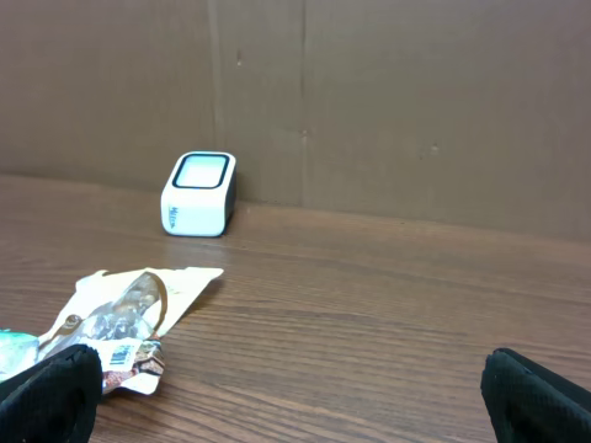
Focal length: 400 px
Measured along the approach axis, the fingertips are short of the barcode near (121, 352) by 16.2 cm.
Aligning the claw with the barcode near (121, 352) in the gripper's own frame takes 13.4 cm to the left and 14.8 cm down.
